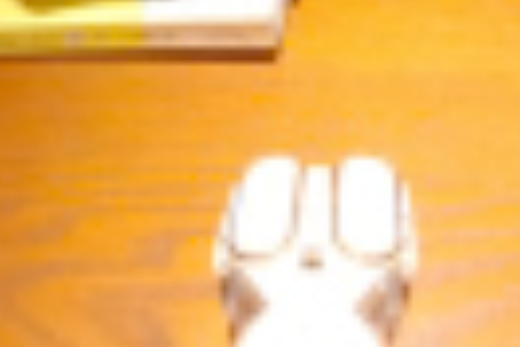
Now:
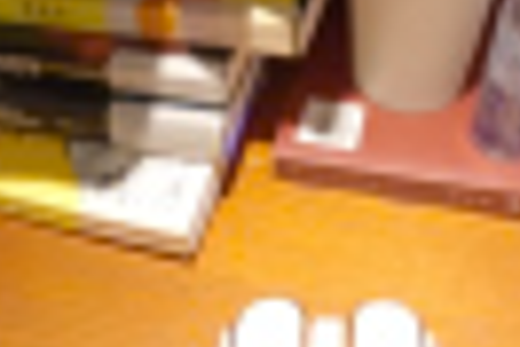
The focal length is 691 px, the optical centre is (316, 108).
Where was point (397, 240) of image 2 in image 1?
[482, 19]
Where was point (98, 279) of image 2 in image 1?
[173, 95]
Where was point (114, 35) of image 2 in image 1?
out of view
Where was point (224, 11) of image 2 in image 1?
out of view
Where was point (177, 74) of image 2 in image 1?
out of view
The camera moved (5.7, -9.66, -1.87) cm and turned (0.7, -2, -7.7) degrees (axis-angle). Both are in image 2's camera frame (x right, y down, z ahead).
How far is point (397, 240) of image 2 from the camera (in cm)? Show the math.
In image 1: (482, 19)
Lens distortion: small
Without the rotation = (482, 19) rotated by (-0.7, 2, 7.7) degrees = (517, 52)
Shift in y = 52 - 240 = -188 px
Pixels from centre = 52 - 108 = -56 px
Depth = (focal length · move down - pixels from centre · move ahead) / shift = (691 · (-9.66) - (-56) · (-1.87)) / (-188) = (-6675.06 - 104.72) / (-188) = -6779.78 / (-188) = 36.1 cm
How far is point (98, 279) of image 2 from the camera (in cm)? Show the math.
In image 1: (173, 95)
Lens distortion: too large to triangulate
Estimated depth ≈ 33.0 cm
